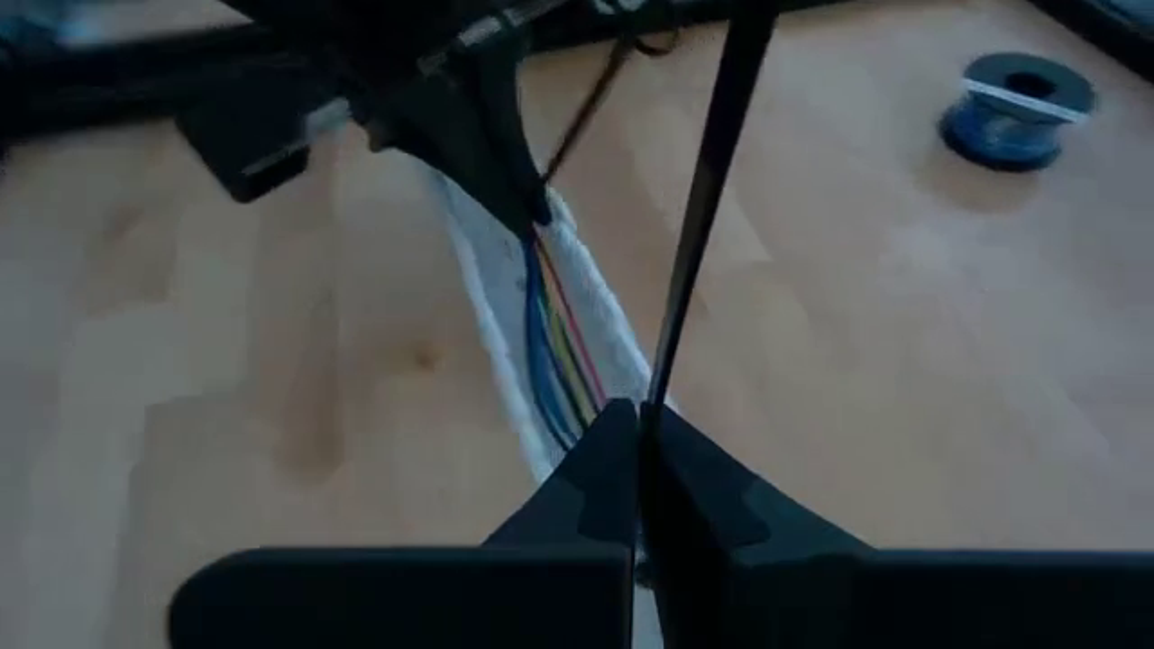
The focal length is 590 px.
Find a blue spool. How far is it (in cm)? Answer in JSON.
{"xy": [1028, 98], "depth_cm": 31.5}
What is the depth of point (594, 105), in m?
0.38
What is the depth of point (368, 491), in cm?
23.4
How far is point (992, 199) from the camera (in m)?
0.33
